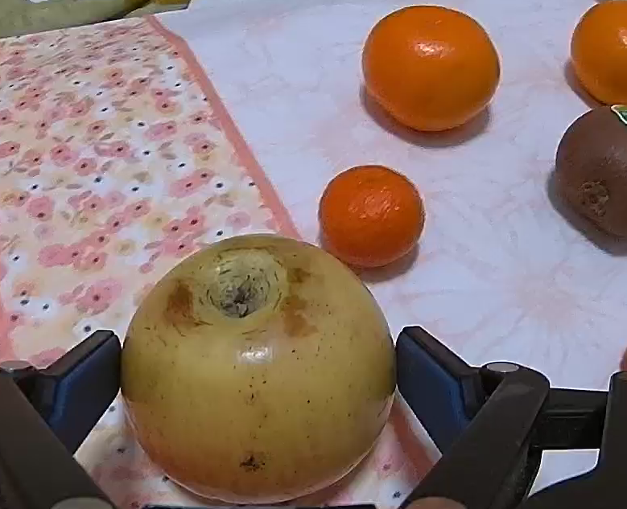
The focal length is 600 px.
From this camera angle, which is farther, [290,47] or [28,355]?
[290,47]

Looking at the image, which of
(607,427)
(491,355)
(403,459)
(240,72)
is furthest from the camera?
(240,72)

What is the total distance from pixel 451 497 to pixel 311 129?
0.654 ft

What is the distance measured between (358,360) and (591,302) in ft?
0.406

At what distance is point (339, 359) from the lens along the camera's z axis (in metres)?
0.128

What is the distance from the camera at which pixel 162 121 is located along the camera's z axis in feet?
0.814

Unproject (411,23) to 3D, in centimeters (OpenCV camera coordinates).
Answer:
(4.2, -9.3, 23.2)

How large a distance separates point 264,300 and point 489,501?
0.074 metres

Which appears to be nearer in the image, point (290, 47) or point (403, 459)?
point (403, 459)

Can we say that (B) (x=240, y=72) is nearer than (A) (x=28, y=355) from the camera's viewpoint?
No

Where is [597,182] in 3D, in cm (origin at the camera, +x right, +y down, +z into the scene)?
(10.8, -2.5, 20.9)

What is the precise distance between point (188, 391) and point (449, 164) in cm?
16.2

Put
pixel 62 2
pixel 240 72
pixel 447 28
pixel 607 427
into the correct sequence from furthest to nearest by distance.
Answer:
pixel 62 2 → pixel 240 72 → pixel 447 28 → pixel 607 427

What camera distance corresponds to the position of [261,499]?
0.432 ft

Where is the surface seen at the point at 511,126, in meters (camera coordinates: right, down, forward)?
(0.091, -0.057, 0.261)

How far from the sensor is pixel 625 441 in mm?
77

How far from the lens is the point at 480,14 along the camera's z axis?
0.312 m

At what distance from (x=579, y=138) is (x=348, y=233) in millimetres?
101

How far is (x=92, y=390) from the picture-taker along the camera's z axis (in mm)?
123

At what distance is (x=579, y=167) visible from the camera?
0.212 m

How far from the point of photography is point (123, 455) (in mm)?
168

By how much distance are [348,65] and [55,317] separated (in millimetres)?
175

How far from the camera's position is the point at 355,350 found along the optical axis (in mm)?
132
